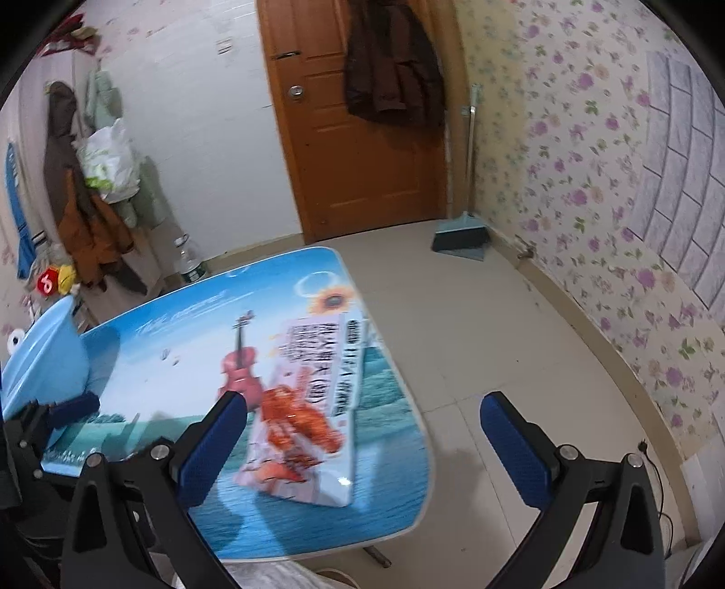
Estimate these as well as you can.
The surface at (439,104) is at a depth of 108.7 cm.
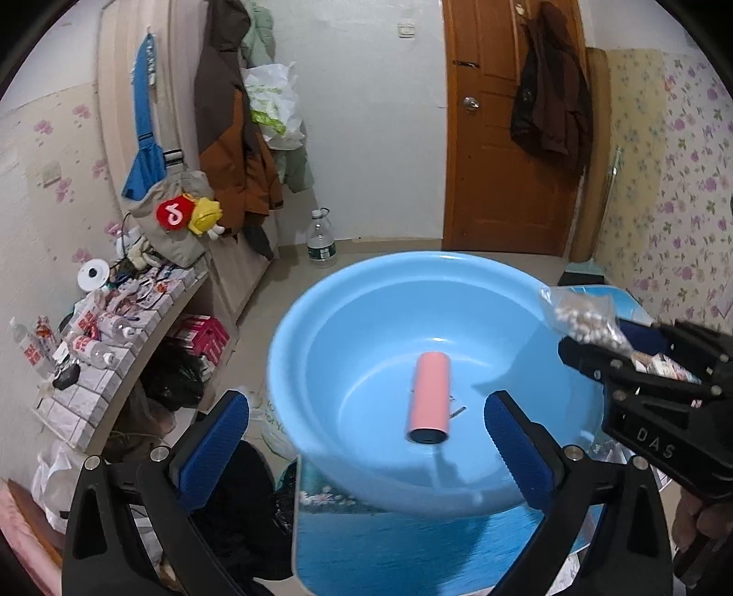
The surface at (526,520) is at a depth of 15.0 cm.
